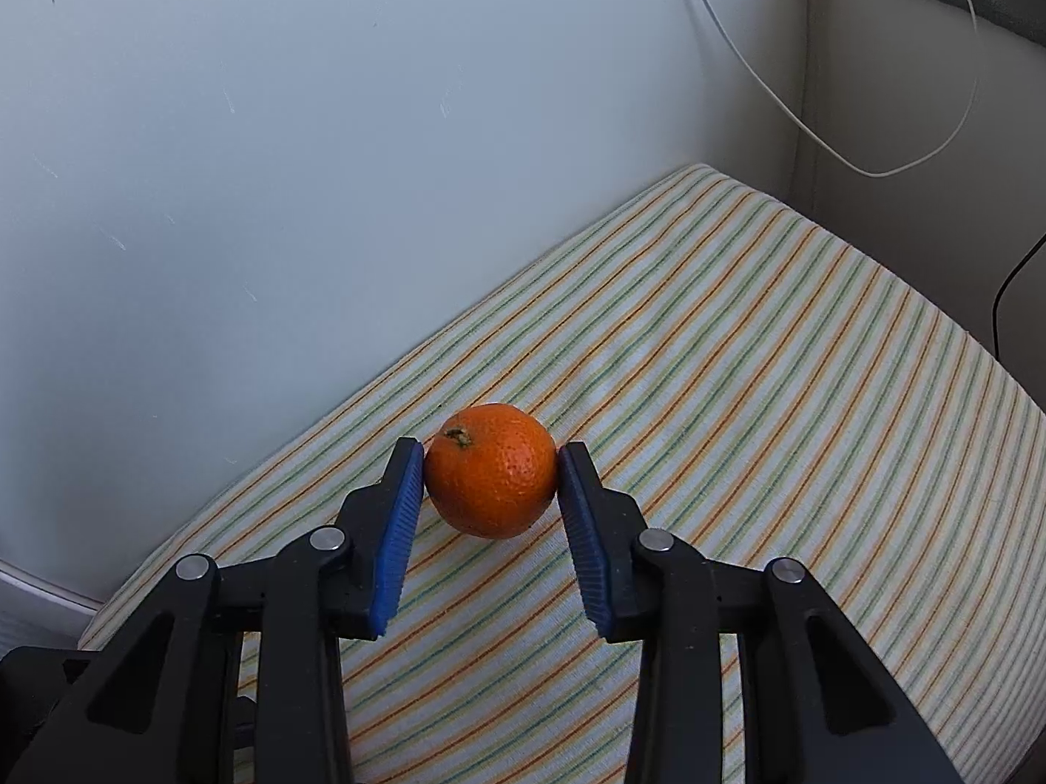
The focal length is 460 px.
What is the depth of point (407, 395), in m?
0.159
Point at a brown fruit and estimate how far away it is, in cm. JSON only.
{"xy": [492, 459], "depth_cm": 10.7}
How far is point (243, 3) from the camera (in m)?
0.083
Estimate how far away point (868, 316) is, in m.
0.128
